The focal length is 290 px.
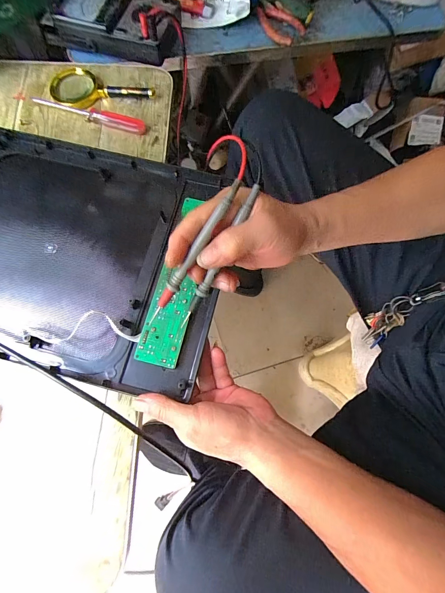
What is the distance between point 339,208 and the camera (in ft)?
0.968

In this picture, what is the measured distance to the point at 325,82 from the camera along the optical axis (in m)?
0.785

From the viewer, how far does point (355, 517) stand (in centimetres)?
24.0

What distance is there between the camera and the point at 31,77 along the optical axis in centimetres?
44.4

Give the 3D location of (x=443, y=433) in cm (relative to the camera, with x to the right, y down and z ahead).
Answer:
(25.5, 15.8, 33.9)

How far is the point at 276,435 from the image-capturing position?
277 mm

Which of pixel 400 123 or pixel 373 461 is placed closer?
pixel 373 461

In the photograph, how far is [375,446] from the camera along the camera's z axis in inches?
14.45

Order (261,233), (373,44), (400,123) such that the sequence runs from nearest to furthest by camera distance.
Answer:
(261,233) → (373,44) → (400,123)

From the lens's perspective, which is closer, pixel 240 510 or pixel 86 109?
pixel 240 510

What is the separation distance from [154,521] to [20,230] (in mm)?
672

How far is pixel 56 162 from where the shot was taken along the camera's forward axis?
39.6 centimetres

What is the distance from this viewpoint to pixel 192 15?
494 millimetres

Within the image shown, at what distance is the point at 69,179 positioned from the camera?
1.272 ft

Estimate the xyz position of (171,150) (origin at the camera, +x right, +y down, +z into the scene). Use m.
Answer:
(-0.132, -0.376, 0.759)

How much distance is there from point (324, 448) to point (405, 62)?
3.075 feet

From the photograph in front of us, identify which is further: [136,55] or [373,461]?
[136,55]

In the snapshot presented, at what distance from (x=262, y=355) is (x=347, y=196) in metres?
0.570

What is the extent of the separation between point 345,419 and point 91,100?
1.895 ft

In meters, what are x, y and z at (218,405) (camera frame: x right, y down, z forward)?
(-0.004, 0.106, 0.286)

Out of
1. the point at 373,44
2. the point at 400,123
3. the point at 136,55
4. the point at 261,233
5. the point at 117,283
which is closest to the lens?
the point at 261,233

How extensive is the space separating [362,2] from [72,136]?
0.566m

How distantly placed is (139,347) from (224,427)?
5.01 inches
